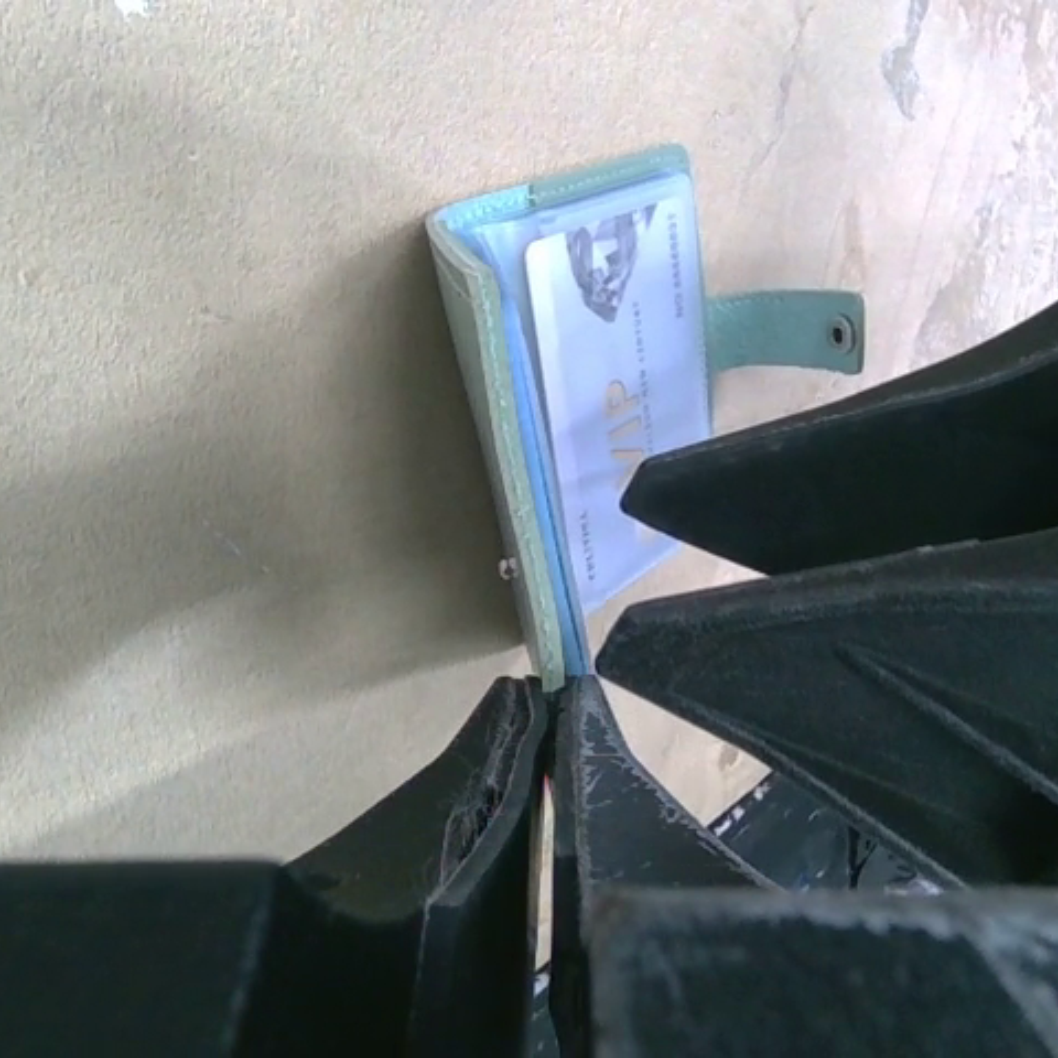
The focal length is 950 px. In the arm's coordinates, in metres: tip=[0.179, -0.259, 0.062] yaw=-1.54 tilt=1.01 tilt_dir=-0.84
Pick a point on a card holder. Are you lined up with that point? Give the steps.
Card holder: at (785, 329)
Where the gripper would land if lowered vertically: (333, 619)
Gap right in the image ≈ 0.124 m
Gap up in the image ≈ 0.052 m
Image right, in the arm's axes = (cos(yaw), sin(yaw)) = (cos(-1.54), sin(-1.54)) = (0.031, -1.000)
Image up, in the arm's axes = (-sin(yaw), cos(yaw)) = (1.000, 0.031)
Move = gap right × image right + gap up × image up = 0.124 × (0.031, -1.000) + 0.052 × (1.000, 0.031) = (0.056, -0.122) m
Target = tip + move = (0.179, -0.259) + (0.056, -0.122) = (0.235, -0.381) m
Length of the move = √(0.056² + (-0.122)²) = 0.134 m
Lined up (within 0.02 m)? 0.134 ≥ 0.02, so no
